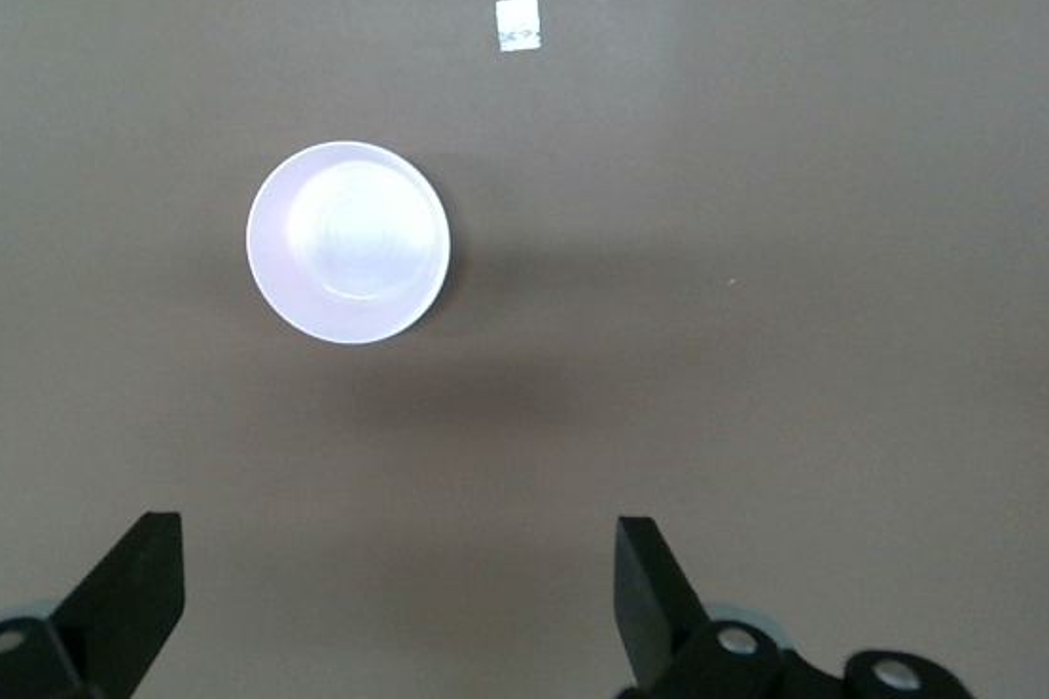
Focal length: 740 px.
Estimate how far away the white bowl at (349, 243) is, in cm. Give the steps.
Actual span ≈ 12.1 cm
Edges: (348, 143), (348, 343)
Span in the image = 343 - 143 = 200 px
Depth = focal length * actual span / span in the image = 740 * 12.1 / 200 = 44.8 cm
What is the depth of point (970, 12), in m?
0.427
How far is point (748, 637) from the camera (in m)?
0.103
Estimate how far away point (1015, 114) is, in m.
0.436
